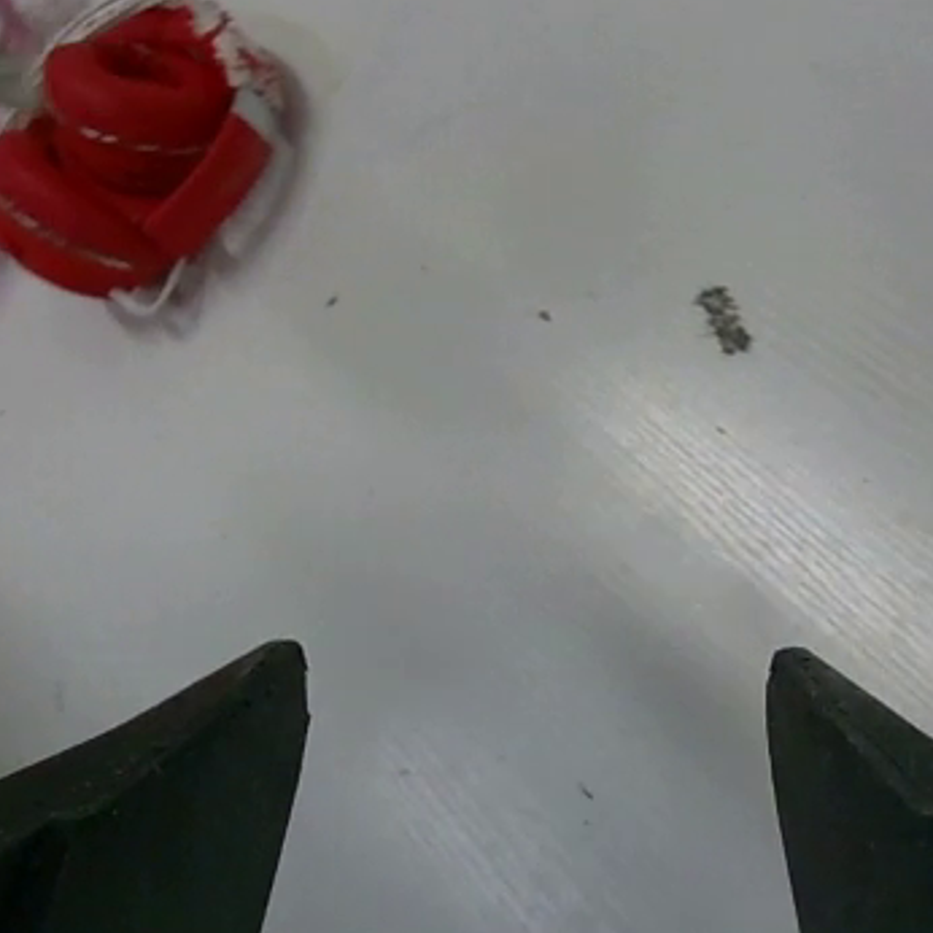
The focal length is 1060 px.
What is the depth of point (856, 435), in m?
0.330
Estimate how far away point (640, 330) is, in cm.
37.5
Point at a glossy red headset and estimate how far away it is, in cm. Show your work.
Location: (152, 155)
Edge pixels: (63, 285), (228, 20)
Size in pixels = √((228 − 63)² + (285 − 20)²) = 312 px
Physical size ≈ 13.9 cm
Depth = focal length × physical size / size in pixels = 1060 × 13.9 / 312 = 47.2 cm
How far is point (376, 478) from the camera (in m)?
0.416
